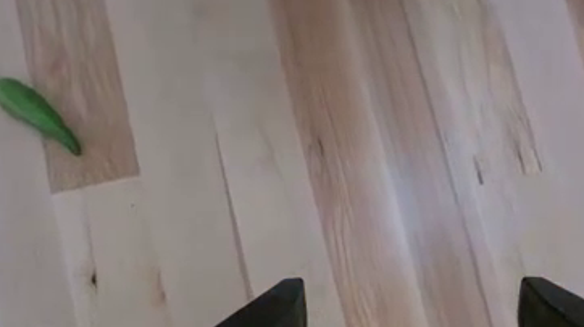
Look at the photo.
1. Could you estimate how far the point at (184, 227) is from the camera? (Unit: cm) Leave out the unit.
28.6
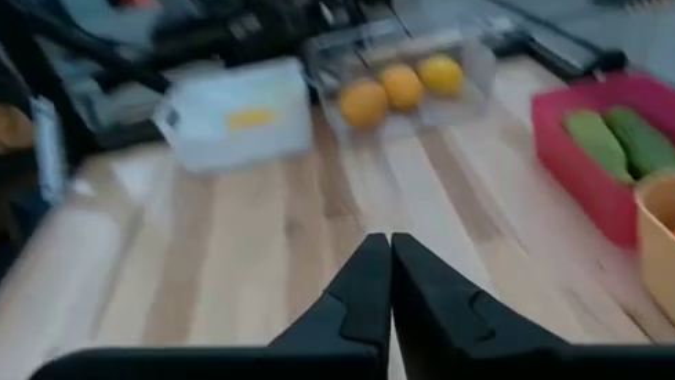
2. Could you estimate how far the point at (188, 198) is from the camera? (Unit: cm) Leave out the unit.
55.9
